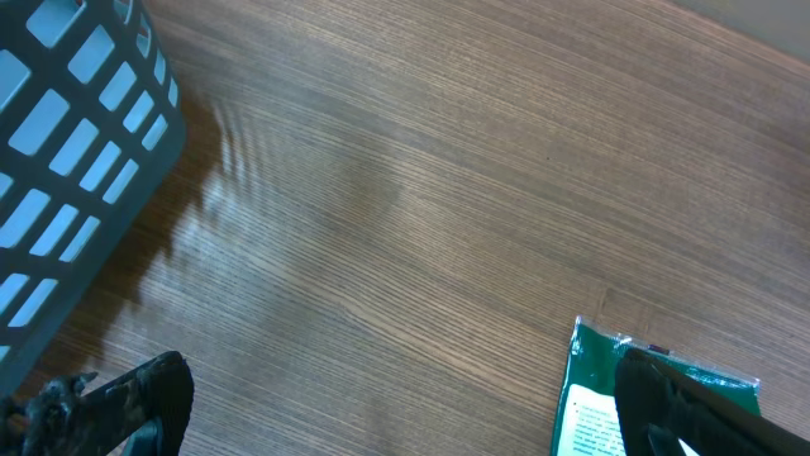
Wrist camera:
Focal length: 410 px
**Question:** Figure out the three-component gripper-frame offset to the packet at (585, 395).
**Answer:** right by 4.6 in, down by 5.5 in, forward by 4.7 in

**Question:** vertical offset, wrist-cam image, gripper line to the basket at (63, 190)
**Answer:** up by 0.2 in

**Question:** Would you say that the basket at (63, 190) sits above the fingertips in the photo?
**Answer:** yes

